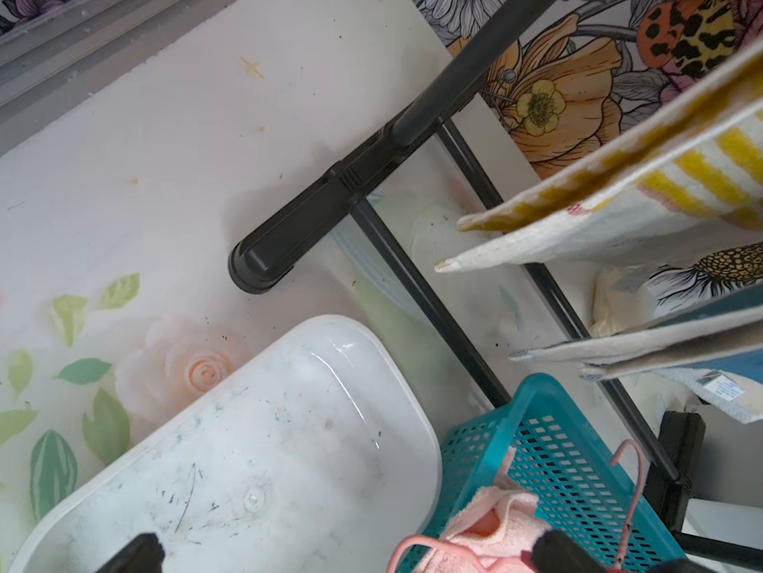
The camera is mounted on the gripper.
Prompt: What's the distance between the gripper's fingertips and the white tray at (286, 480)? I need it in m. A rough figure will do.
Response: Measured at the fingertips, my distance to the white tray is 0.22 m.

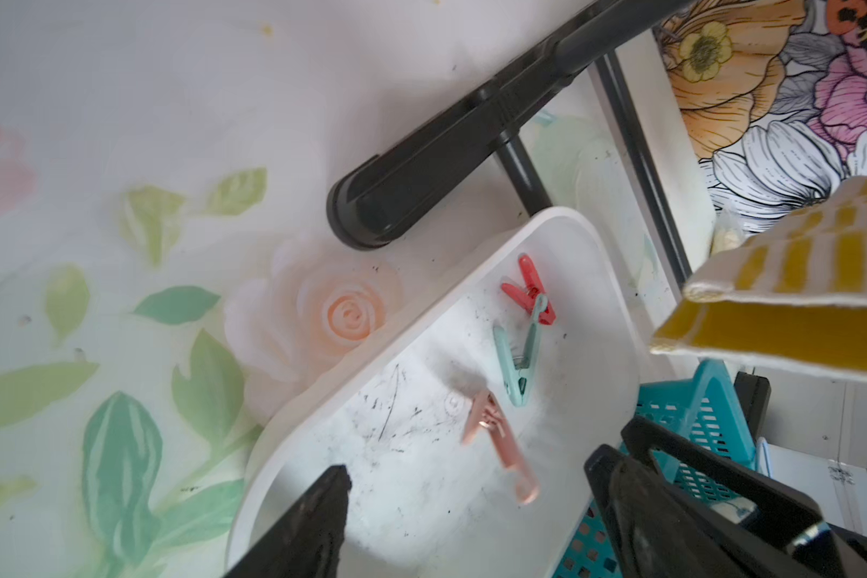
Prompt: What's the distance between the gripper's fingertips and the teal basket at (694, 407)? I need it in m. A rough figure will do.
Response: Measured at the fingertips, my distance to the teal basket is 0.20 m.

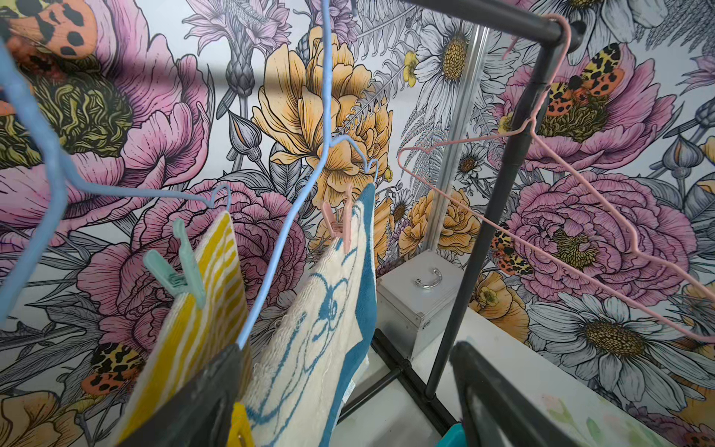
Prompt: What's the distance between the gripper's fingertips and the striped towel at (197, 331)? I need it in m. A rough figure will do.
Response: Measured at the fingertips, my distance to the striped towel at (197, 331) is 0.13 m.

